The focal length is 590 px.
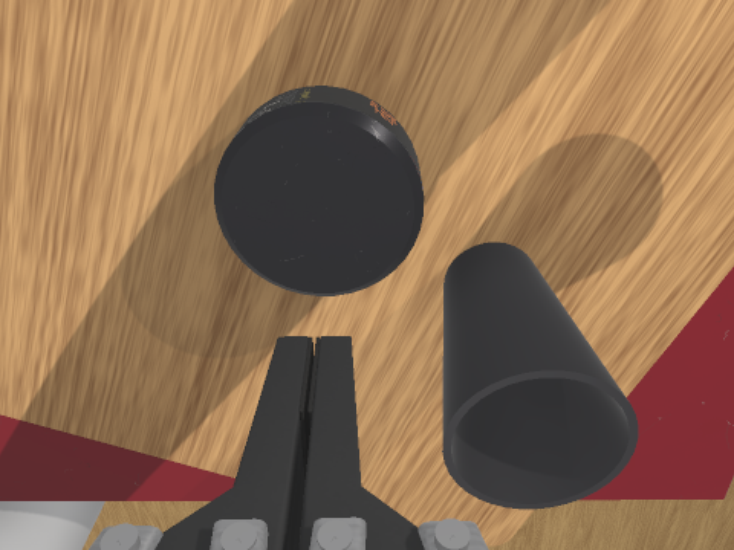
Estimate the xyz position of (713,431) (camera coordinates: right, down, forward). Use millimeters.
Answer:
(201, 91, 338)

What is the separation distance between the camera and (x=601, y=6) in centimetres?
22.6

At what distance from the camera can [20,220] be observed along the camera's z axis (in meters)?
0.279

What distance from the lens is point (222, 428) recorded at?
34.4 cm

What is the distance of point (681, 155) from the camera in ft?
0.836

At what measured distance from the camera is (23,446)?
0.357m

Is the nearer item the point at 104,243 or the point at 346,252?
the point at 346,252

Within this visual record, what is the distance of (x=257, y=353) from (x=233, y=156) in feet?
0.416

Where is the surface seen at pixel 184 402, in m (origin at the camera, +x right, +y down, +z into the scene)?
(-0.104, 0.073, 0.335)

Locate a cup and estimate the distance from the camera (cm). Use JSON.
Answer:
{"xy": [532, 419], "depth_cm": 24.3}

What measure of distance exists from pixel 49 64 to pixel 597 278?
0.862ft

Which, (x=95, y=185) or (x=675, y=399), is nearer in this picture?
(x=95, y=185)

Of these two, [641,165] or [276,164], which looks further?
[641,165]

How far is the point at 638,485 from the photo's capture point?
0.362 meters

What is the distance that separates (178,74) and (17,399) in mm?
217

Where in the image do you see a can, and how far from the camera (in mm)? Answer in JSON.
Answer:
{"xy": [320, 191], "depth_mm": 230}

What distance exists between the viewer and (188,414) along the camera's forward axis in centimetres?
34.0

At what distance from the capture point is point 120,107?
251 mm

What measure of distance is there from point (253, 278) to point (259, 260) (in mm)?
48
